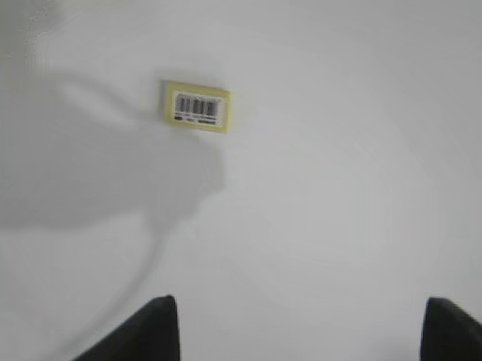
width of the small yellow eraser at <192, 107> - 2 cm
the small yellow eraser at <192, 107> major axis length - 3 cm
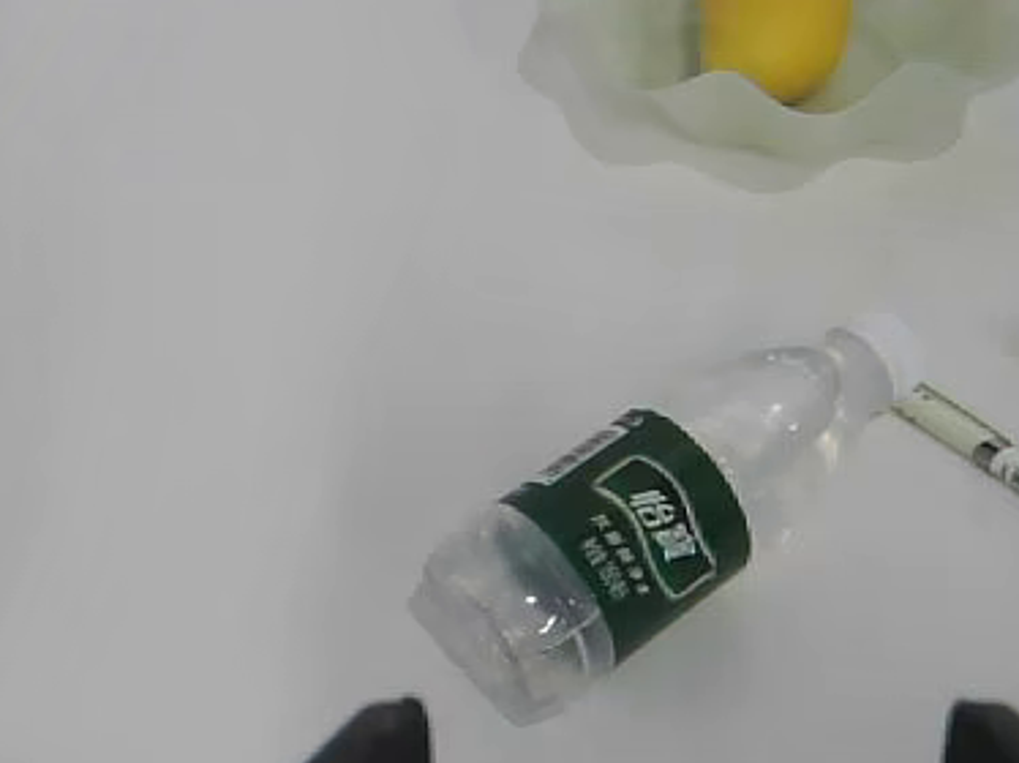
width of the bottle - 6 cm
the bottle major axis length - 18 cm
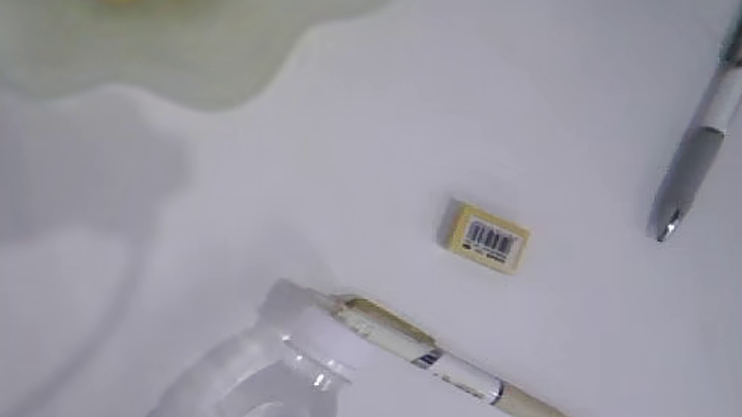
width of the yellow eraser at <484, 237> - 2 cm
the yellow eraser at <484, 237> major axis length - 3 cm
